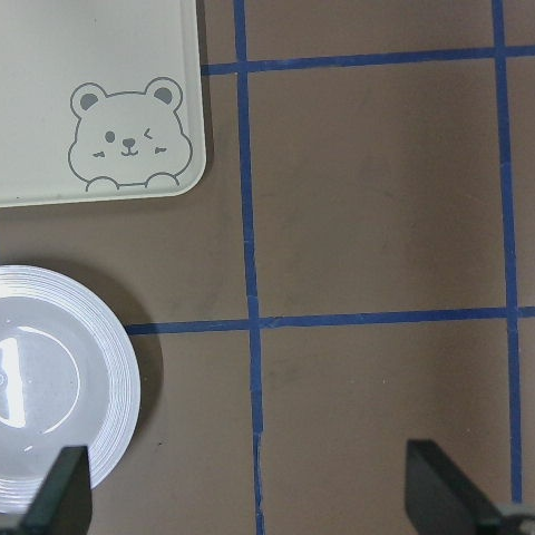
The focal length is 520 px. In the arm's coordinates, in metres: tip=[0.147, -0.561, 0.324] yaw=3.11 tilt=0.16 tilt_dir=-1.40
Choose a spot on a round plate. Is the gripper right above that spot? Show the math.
Round plate: pixel (17, 370)
Spot straight below the gripper: (232, 344)
Gap right in the image ≈ -0.201 m
Gap up in the image ≈ -0.019 m
Image right, in the arm's axes = (cos(yaw), sin(yaw)) = (cos(3.11), sin(3.11)) = (-1.000, 0.032)
Image up, in the arm's axes = (-sin(yaw), cos(yaw)) = (-0.032, -1.000)
Move = gap right * image right + gap up * image up = -0.201 * (-1.000, 0.032) + (-0.019) * (-0.032, -1.000) = (0.202, 0.013) m
New position = tip + move = (0.147, -0.561) + (0.202, 0.013) = (0.349, -0.548) m
Distance to move = sqrt(0.202^2 + 0.013^2) = 0.202 m
Lined up (within 0.02 m)? 0.202 >= 0.02, so no
